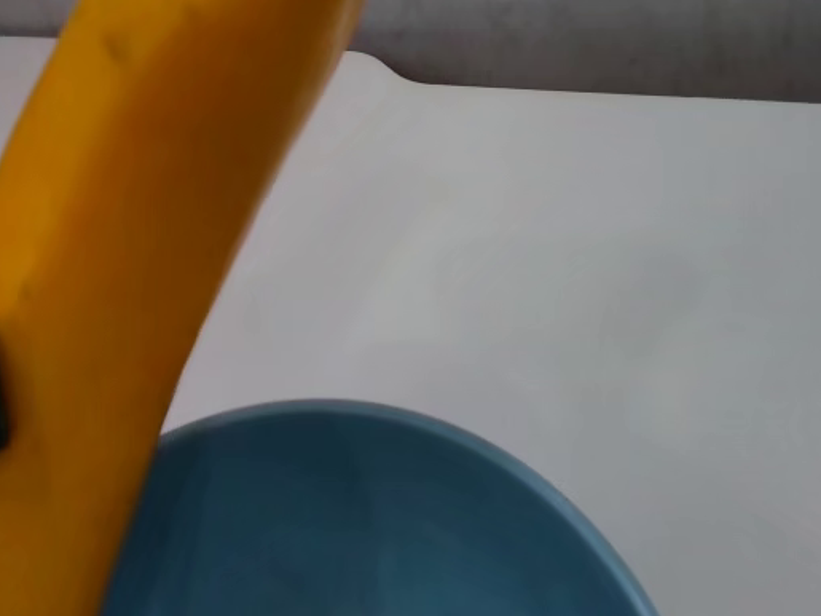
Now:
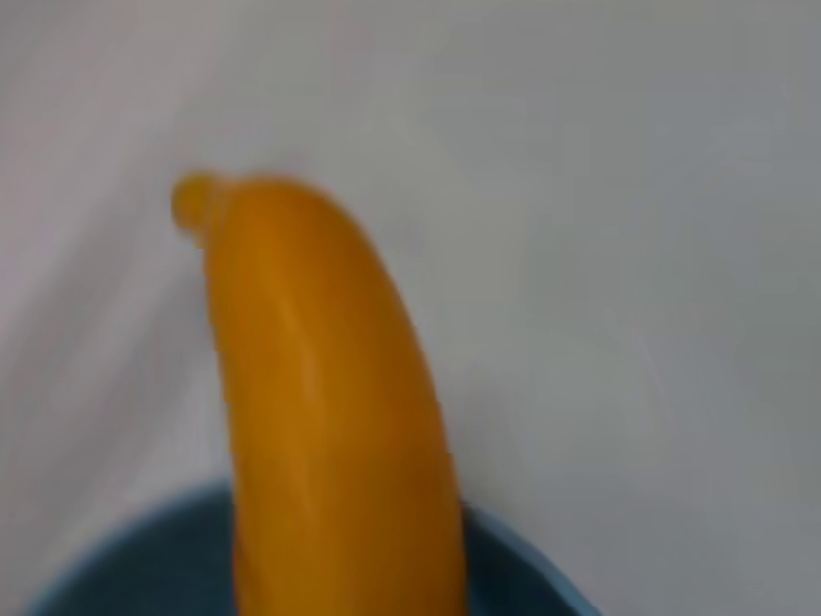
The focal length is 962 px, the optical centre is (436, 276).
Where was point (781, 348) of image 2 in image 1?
out of view
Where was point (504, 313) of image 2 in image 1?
out of view
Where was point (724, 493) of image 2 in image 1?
out of view
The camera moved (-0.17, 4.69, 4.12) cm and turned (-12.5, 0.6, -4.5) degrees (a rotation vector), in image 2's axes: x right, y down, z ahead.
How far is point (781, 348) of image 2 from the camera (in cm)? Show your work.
Match in image 1: out of view, so can't triangulate
Depth ≈ 27.0 cm
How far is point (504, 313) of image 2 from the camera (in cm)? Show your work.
Match in image 1: out of view, so can't triangulate
Depth ≈ 29.2 cm
